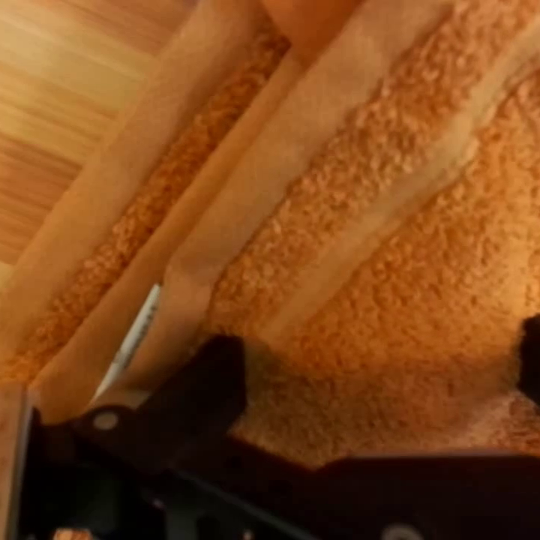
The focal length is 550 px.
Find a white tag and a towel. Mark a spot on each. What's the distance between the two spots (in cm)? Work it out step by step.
White tag: pixel (145, 316), depth ~ 13.5 cm
Towel: pixel (465, 190), depth ~ 13.0 cm
Offset across the image ~ 8.3 cm
Depth offset = 13.5 - 13.0 = 0.5 cm
Distance = sqrt(offset across the image**2 + depth offset**2) = sqrt(8.3**2 + 0.5**2) = 8.3 cm
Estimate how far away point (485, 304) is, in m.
0.138
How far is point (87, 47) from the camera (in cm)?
12.3
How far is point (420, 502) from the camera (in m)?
0.081
